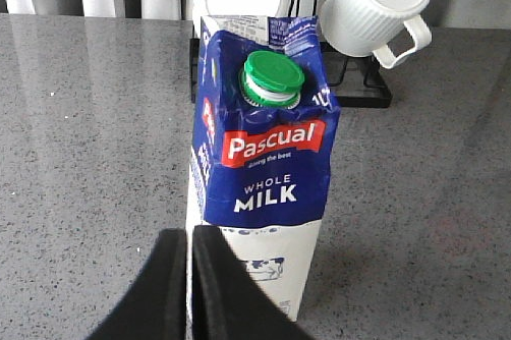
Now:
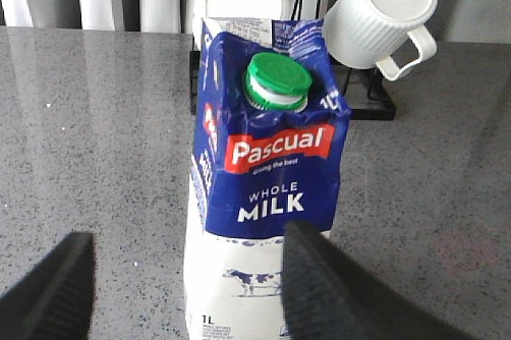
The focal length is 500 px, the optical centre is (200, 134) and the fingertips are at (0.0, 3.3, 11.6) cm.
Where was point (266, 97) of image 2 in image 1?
[261, 94]
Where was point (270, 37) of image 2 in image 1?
[266, 34]
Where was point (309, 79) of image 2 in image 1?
[302, 77]
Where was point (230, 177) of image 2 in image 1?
[227, 170]
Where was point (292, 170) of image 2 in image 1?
[285, 163]
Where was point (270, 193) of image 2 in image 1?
[264, 185]
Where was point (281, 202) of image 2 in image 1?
[275, 193]
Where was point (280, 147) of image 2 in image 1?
[274, 141]
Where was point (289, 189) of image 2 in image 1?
[282, 181]
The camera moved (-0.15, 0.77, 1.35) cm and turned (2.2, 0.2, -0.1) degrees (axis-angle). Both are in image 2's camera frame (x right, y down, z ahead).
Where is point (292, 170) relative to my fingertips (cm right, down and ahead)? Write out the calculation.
Match in image 1: (285, 163)
Lens distortion: small, but the parallax is too slight for a reliable depth
Estimated depth ≈ 24.5 cm
Right of the camera = (x − centre x) × depth ÷ focal length = (292 − 200) × 24.5 ÷ 500 = 4.5 cm
Down from the camera = (y − centre y) × depth ÷ focal length = (170 − 134) × 24.5 ÷ 500 = 1.8 cm
Offset = (right, down, depth) − fingertips = (4.5, 1.8, 24.5) − (0.0, 3.3, 11.6) = (4.5, -1.5, 12.9) cm
Between the fingers? no
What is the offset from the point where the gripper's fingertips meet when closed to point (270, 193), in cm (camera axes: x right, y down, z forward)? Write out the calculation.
Match in image 1: (264, 185)
Lens distortion: small
Corrected for the turn = (264, 185) rotated by (-2.2, -0.2, 0.1) degrees = (262, 205)
Shift in y = 205 − 193 = 12 px
Pixels from centre = 205 − 134 = 71 px
Depth = (focal length × move down − pixels from centre × move ahead) ÷ shift = (500 × 0.77 − 71 × 1.35) ÷ 12 = (385 − 95.85) ÷ 12 = 289.15 ÷ 12 = 24.1 cm
Right of the camera = (x − centre x) × depth ÷ focal length = (270 − 200) × 24.1 ÷ 500 = 3.4 cm
Down from the camera = (y − centre y) × depth ÷ focal length = (193 − 134) × 24.1 ÷ 500 = 2.8 cm
Offset = (right, down, depth) − fingertips = (3.4, 2.8, 24.1) − (0.0, 3.3, 11.6) = (3.4, -0.5, 12.5) cm
Between the fingers? no
